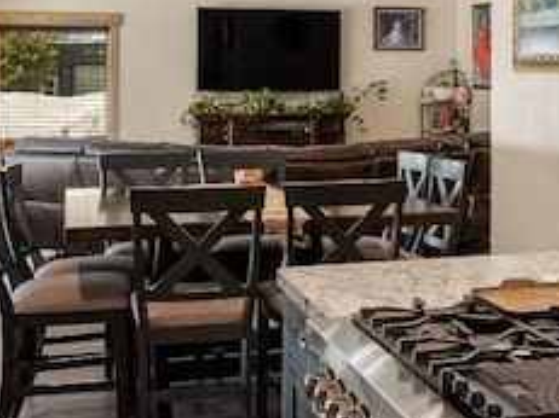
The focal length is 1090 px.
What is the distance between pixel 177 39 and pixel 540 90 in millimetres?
6429

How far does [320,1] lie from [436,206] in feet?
24.3

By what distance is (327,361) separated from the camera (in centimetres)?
203

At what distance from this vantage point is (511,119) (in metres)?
5.98

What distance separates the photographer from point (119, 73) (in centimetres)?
1143

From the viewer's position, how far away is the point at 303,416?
2358mm

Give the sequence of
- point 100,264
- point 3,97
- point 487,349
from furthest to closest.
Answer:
1. point 3,97
2. point 100,264
3. point 487,349

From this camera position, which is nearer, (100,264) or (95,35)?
(100,264)

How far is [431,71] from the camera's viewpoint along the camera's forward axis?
39.3ft

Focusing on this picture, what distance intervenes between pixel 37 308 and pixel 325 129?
7692mm

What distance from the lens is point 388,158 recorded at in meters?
6.91

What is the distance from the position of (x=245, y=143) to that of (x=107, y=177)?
18.2 ft

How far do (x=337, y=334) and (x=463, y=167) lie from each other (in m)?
2.63

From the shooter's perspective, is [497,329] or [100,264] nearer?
[497,329]

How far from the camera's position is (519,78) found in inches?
232

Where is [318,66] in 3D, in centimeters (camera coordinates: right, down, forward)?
(42, -152, 1161)

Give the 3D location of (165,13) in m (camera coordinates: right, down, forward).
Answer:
(-1.15, -2.03, 11.45)

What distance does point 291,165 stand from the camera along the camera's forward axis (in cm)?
654

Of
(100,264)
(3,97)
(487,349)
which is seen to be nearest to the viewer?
(487,349)

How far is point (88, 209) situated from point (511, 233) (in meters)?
2.60

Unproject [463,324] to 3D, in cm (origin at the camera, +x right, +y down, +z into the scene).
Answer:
(33, 21, 195)

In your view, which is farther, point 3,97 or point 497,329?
point 3,97

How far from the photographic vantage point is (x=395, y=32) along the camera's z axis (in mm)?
11867
